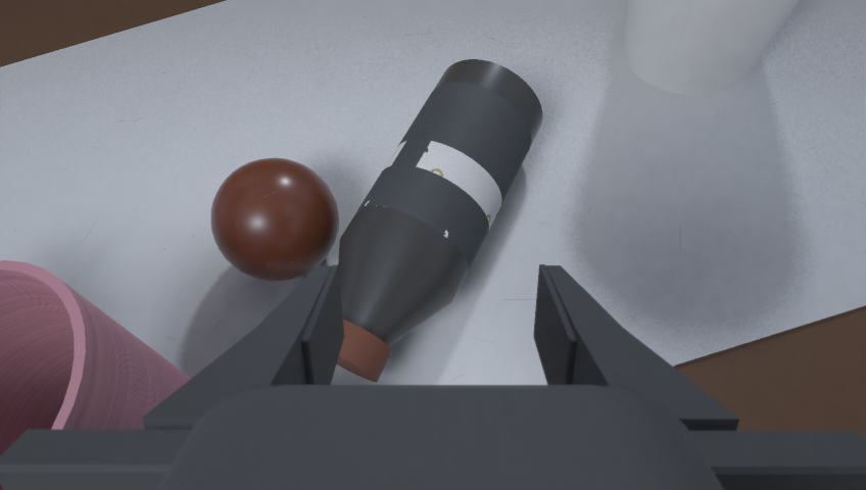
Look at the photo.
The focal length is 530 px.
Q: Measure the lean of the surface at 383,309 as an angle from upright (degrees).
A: 49°
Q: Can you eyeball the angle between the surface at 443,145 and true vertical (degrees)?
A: 86°
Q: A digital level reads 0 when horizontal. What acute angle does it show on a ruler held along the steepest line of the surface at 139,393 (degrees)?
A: 84°
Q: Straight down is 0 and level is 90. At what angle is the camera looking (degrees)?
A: 29°
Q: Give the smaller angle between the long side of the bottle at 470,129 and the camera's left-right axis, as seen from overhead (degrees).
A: 63°
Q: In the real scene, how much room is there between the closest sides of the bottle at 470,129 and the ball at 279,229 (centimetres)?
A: 0.8 cm
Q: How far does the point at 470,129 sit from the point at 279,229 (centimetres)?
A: 9.0 cm
